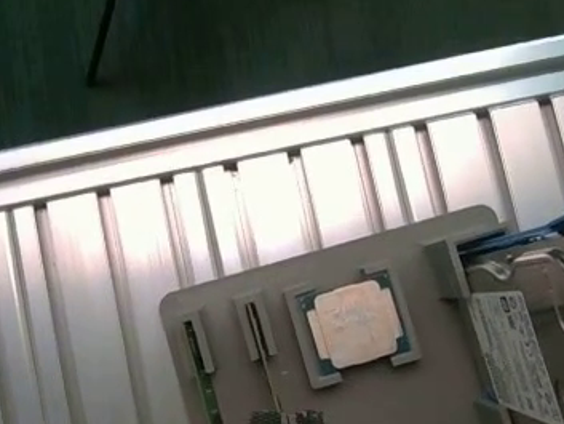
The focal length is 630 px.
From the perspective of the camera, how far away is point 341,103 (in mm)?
397

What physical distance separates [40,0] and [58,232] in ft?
3.400

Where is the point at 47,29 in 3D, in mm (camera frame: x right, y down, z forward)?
(-469, -364, 1239)

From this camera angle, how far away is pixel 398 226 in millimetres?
384

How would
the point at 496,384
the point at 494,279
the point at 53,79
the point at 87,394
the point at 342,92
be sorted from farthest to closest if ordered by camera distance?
1. the point at 53,79
2. the point at 342,92
3. the point at 87,394
4. the point at 496,384
5. the point at 494,279

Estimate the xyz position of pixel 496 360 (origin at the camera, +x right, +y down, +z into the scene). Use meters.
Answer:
(0.111, 0.077, 0.330)

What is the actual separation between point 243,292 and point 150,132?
0.374 ft

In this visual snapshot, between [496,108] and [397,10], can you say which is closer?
[496,108]

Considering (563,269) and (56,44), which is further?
(56,44)

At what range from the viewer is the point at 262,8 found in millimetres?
1259

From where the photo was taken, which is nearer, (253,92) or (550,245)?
(550,245)

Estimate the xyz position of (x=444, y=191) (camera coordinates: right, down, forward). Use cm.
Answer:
(9.8, -1.2, 39.0)

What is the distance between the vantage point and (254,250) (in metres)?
0.380

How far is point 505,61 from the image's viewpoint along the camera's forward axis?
0.405 m

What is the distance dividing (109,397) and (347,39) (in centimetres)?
102.4

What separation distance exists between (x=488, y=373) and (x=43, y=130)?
1.059 meters

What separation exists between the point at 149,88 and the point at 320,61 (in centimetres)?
33.7

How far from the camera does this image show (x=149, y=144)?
0.388m

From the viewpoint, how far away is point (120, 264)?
377 mm

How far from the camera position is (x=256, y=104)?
0.393 meters

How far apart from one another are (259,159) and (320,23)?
0.936 m

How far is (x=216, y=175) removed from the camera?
1.268 feet

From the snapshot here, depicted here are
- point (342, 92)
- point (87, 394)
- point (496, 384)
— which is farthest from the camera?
point (342, 92)
